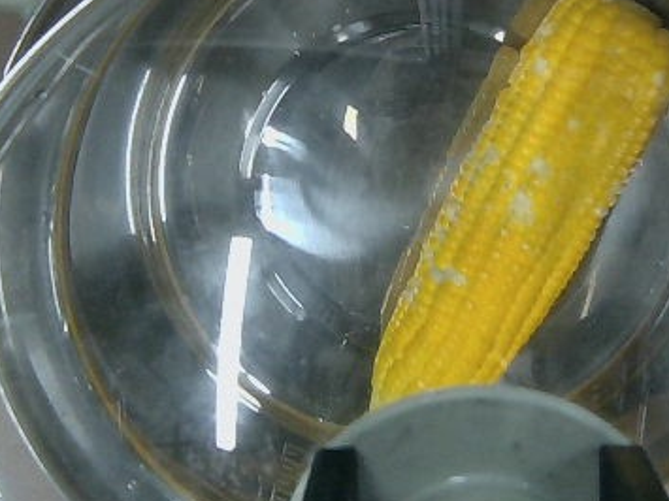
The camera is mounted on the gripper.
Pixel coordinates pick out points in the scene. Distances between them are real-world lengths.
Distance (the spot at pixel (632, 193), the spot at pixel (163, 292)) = 16.6cm
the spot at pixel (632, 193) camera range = 29.9cm
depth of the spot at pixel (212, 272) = 31.4cm
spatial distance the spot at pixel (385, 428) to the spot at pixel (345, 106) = 17.6cm
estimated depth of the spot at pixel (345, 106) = 30.9cm
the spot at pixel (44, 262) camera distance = 24.8cm
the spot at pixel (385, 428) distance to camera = 15.4cm
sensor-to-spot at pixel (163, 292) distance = 30.5cm
